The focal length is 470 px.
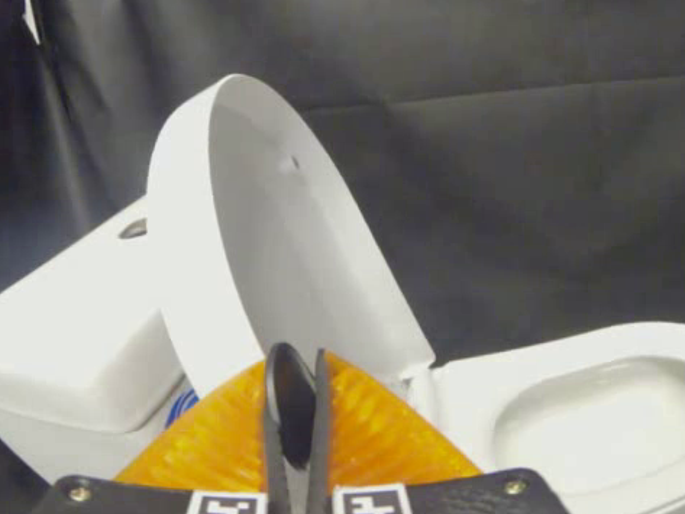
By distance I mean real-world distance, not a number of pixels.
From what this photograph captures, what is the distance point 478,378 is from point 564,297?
0.364 m

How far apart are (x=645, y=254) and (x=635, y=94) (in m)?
0.321

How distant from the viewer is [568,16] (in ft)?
1.885

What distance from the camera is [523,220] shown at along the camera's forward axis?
0.731 metres

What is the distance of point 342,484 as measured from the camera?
0.284 ft

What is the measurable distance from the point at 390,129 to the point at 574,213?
0.344m

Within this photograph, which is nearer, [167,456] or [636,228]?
[167,456]

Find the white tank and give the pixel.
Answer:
(61, 340)

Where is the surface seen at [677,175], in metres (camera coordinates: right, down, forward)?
(0.585, -0.129, 0.665)

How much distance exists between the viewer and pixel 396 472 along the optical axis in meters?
0.090

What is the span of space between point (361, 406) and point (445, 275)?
691 mm

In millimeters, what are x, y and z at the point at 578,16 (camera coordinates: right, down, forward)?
(376, -398, 573)

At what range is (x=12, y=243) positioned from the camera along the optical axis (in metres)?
0.512

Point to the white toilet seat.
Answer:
[613,426]

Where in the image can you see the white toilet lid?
[265, 238]

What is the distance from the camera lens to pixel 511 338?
84.5cm

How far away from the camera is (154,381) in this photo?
0.578 ft

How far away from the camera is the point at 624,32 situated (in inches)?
22.59

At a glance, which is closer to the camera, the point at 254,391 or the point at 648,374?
the point at 254,391

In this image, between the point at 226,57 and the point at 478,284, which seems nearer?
the point at 226,57
